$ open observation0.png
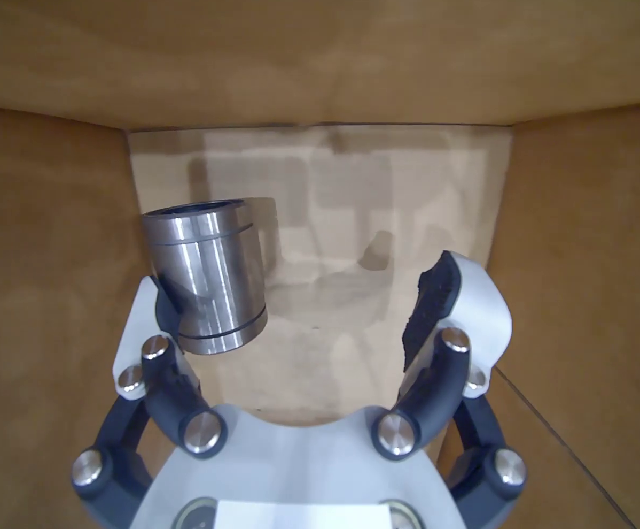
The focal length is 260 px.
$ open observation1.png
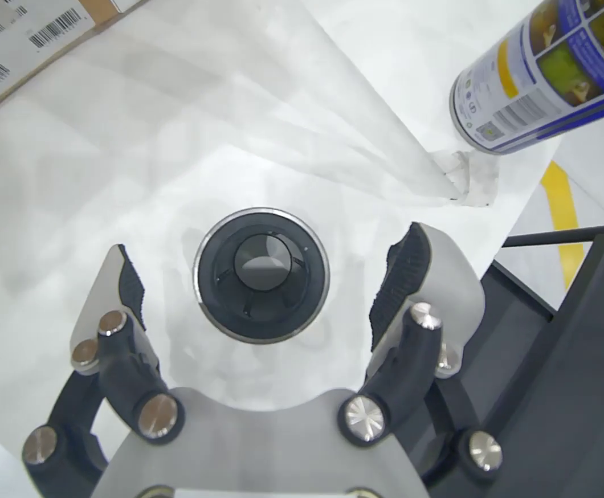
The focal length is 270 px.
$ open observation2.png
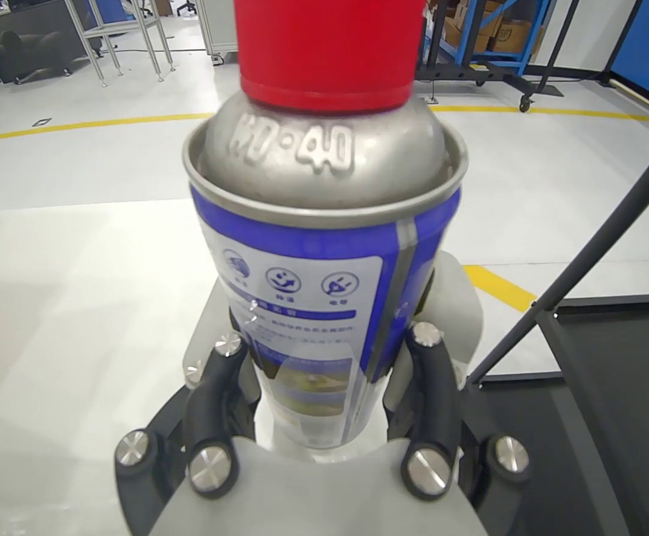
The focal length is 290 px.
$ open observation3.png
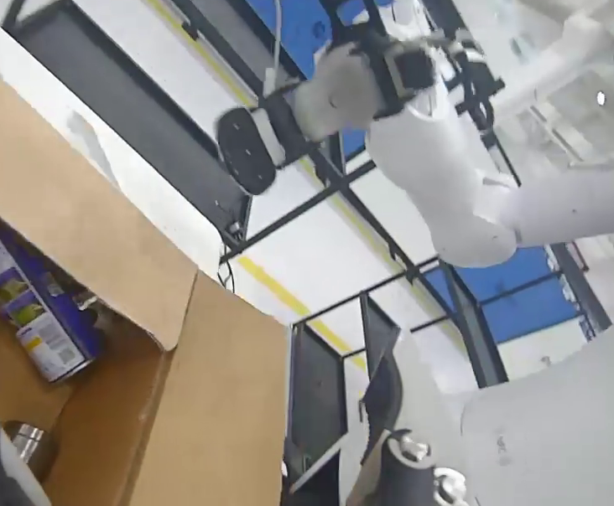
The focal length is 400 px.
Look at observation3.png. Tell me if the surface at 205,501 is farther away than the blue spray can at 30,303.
No

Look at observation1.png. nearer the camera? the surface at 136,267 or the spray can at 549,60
The spray can at 549,60

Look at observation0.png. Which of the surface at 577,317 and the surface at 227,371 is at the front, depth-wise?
The surface at 577,317

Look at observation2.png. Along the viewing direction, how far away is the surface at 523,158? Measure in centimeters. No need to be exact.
161 cm

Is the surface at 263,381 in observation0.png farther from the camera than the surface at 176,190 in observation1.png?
Yes

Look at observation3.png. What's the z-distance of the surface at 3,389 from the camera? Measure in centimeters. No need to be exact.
29 cm

